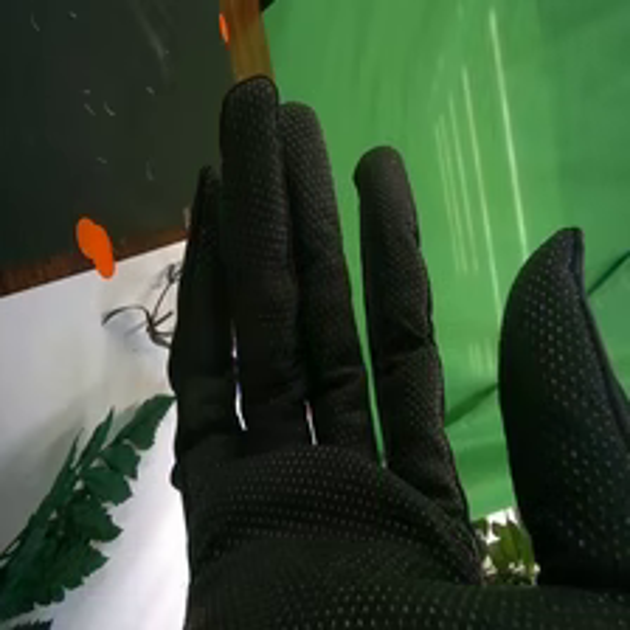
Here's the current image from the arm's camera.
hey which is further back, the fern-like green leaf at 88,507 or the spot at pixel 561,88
spot at pixel 561,88
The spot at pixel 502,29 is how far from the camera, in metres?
1.105
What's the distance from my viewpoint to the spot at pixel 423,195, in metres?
1.231
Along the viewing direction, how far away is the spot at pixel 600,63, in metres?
1.039
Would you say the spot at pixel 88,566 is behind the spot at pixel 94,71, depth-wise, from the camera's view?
No.
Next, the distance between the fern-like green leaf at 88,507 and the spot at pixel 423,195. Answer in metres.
1.241
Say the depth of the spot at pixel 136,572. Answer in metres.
0.170
